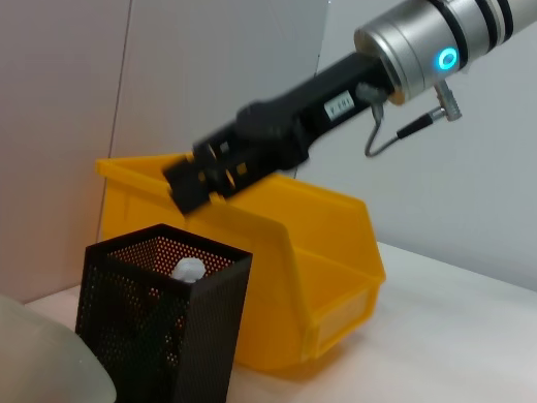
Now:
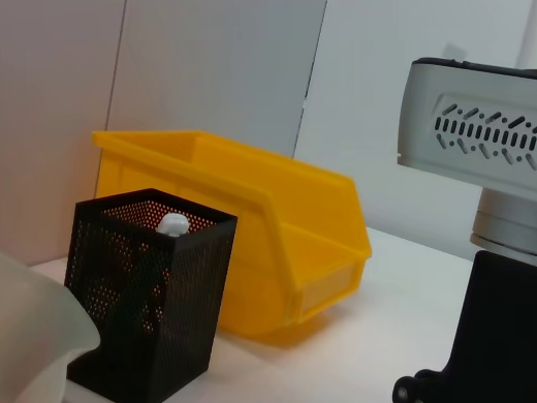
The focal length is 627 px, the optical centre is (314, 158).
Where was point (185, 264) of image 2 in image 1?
[201, 309]
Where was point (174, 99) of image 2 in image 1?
[177, 121]
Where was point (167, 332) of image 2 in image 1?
[184, 381]
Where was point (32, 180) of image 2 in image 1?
[35, 213]
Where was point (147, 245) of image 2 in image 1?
[161, 291]
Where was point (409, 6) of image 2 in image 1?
hidden
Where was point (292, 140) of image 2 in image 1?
hidden
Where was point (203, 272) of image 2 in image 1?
[220, 315]
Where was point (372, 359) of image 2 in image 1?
[391, 391]
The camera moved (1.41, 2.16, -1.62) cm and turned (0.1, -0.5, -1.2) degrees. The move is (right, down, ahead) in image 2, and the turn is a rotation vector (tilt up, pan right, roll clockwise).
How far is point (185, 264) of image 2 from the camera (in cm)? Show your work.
Same point in image 1: (201, 309)
Lens distortion: small
With the camera's turn undone = (201, 309) rotated by (-0.1, 0.5, 1.2) degrees = (203, 308)
Disparity in y = 308 − 264 = 44 px
Pixels from centre = 308 − 158 = 150 px
Depth = (focal length × move down − pixels from centre × move ahead) ÷ disparity = (627 × 2.16 − 150 × (-1.62)) ÷ 44 = (1354.32 − (-243)) ÷ 44 = 1597.32 ÷ 44 = 36.3 cm
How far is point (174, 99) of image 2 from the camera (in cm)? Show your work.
Same point in image 1: (177, 121)
Lens distortion: small
With the camera's turn undone = (177, 121) rotated by (-0.1, 0.5, 1.2) degrees = (184, 119)
Disparity in y = 119 − 99 = 20 px
Pixels from centre = 119 − 158 = -39 px
Depth = (focal length × move down − pixels from centre × move ahead) ÷ disparity = (627 × 2.16 − (-39) × (-1.62)) ÷ 20 = (1354.32 − 63.18) ÷ 20 = 1291.14 ÷ 20 = 64.6 cm
